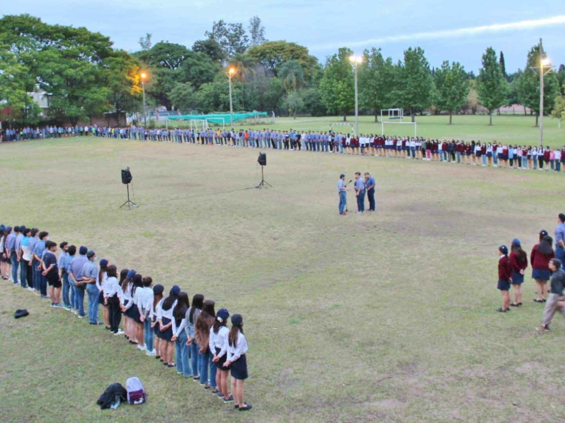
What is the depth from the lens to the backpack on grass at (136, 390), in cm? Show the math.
Edges: (135, 376), (135, 404)
Real size across the view ≈ 39.0 cm
Size in pixels = 404 - 376 = 28 px
Focal length ≈ 610 px
Depth = focal length * real size / size in pixels = 610 * 39.0 / 28 = 849.6 cm
